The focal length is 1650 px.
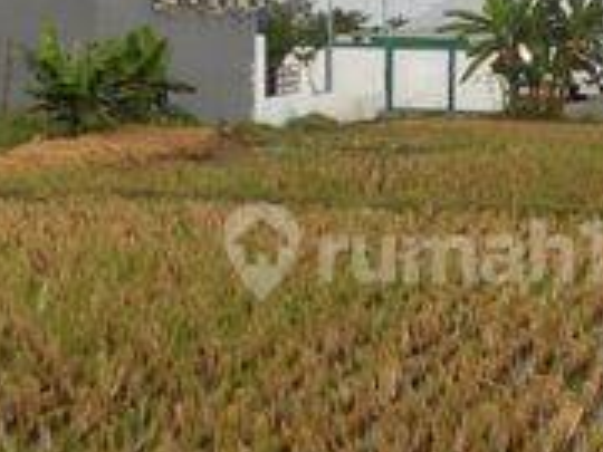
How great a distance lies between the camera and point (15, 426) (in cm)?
698

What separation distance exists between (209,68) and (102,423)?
21.2 metres

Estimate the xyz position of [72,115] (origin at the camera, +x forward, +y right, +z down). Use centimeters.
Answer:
(2175, -293, -142)

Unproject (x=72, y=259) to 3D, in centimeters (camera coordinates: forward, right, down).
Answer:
(1123, -151, 23)

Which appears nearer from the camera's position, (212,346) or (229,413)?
(229,413)

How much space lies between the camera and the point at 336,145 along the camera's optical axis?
24981 millimetres

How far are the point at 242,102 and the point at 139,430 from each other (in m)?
22.5

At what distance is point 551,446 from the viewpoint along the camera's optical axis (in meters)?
6.60

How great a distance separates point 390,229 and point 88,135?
29.6 ft

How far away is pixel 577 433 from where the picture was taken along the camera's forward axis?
6.91 meters

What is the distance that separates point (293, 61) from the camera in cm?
4186

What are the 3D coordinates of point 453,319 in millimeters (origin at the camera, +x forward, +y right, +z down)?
(9398, 874, 536)

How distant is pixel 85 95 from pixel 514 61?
17.4 meters

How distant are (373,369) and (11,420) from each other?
1.76 metres

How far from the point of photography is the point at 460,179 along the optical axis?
59.7ft

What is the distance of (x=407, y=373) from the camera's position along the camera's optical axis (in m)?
7.99

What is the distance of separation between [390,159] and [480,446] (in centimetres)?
1504

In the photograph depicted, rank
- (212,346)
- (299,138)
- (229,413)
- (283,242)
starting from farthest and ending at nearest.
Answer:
(299,138) → (283,242) → (212,346) → (229,413)

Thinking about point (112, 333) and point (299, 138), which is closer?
point (112, 333)

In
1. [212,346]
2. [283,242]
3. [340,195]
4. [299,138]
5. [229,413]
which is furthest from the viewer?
[299,138]

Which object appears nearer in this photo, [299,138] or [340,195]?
[340,195]

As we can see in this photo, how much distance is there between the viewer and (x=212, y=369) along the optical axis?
7899 mm

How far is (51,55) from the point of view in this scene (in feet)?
69.3
